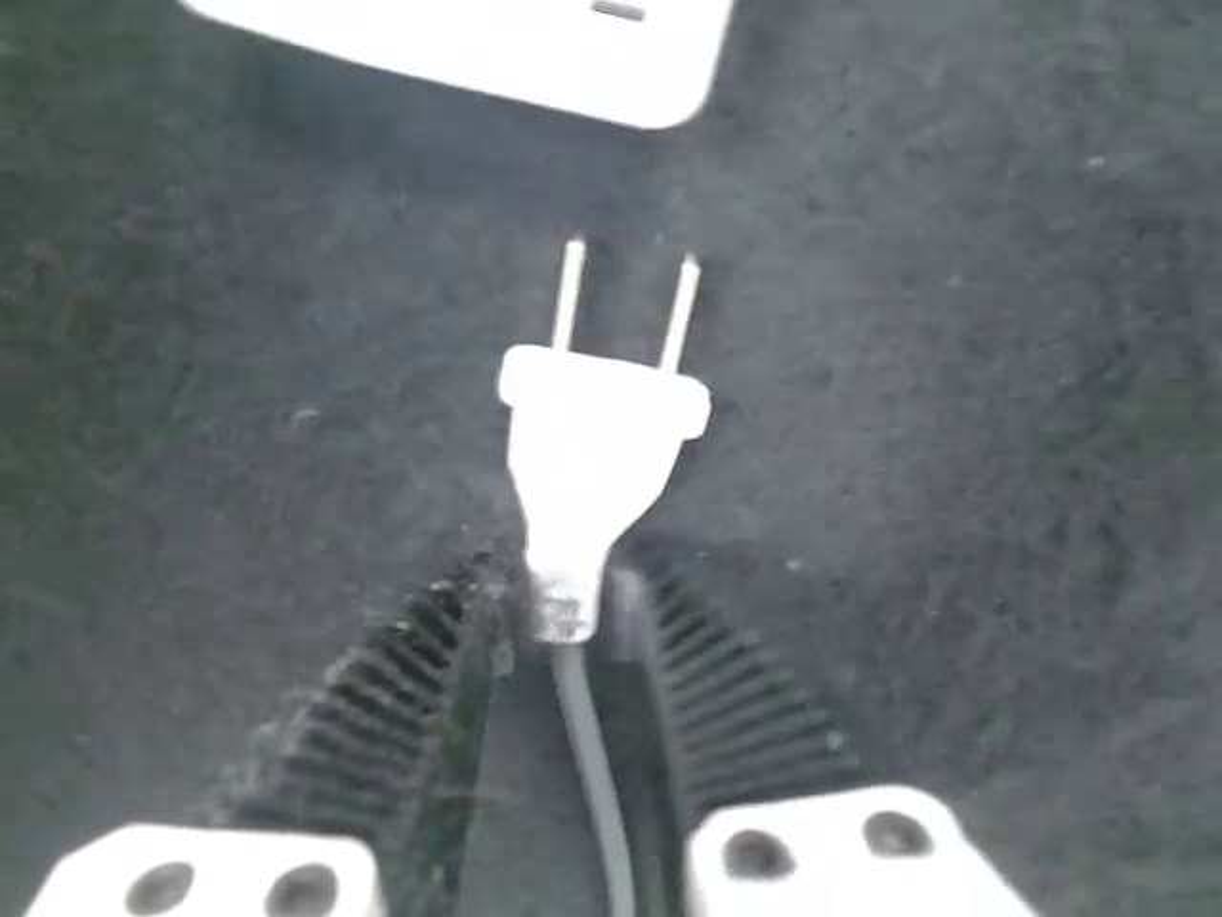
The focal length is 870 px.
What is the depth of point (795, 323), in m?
0.10
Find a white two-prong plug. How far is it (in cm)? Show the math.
Pixel: (600, 425)
Edge pixels: (509, 446), (703, 431)
Span in the image = √((703 - 509)² + (446 - 431)²) = 195 px
True span ≈ 2.5 cm
Depth = focal length · true span / span in the image = 870 · 2.5 / 195 = 11.2 cm
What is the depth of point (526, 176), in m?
0.10
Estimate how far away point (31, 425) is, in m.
0.11
